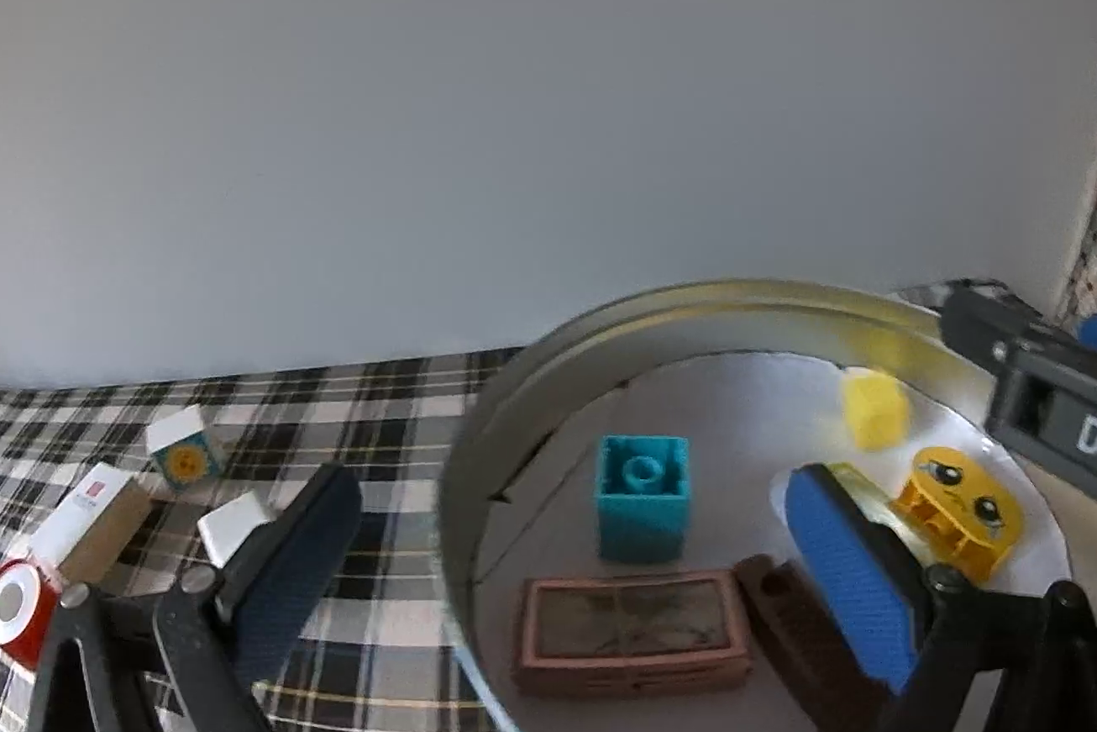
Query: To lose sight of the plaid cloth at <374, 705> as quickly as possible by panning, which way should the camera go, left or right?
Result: Right
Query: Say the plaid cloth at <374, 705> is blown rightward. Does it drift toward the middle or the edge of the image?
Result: The middle
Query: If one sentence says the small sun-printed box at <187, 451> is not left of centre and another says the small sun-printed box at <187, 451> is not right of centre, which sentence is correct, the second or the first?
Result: The second
